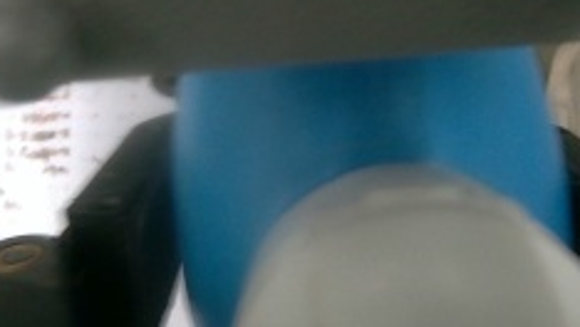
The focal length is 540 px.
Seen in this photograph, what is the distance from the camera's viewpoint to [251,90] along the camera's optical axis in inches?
3.06

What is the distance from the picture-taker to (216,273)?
7.9 centimetres

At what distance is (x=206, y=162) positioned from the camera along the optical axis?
0.266 ft

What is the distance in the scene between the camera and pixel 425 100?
0.074m

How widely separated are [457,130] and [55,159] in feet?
0.998

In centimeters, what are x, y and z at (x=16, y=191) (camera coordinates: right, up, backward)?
(-16.8, -1.7, -33.2)

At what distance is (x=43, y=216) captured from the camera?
1.096 ft

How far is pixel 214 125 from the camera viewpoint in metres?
0.081

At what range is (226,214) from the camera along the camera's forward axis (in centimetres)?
7.8

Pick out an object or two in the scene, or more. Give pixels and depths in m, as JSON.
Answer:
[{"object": "bottle", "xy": [363, 152], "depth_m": 0.072}]

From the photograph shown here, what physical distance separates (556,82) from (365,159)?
0.425m

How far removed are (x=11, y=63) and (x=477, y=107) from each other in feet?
0.194

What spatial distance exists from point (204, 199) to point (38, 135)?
28.5cm

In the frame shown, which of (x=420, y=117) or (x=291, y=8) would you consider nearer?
(x=291, y=8)

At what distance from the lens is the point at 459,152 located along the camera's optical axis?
7.4cm

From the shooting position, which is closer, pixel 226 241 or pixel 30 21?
pixel 30 21

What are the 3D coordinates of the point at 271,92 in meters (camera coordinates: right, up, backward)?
(-0.003, 0.010, -0.076)
